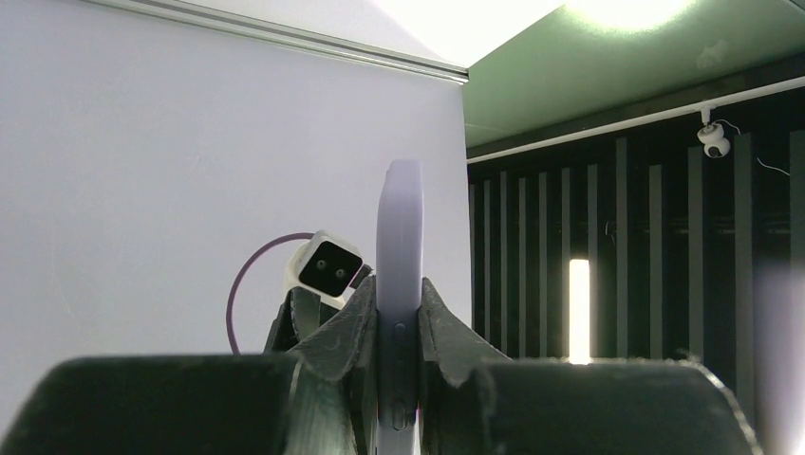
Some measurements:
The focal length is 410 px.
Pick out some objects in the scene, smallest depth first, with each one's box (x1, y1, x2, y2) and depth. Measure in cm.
white security camera: [697, 123, 731, 158]; 152.6 cm
white tube light: [568, 260, 590, 364]; 208.5 cm

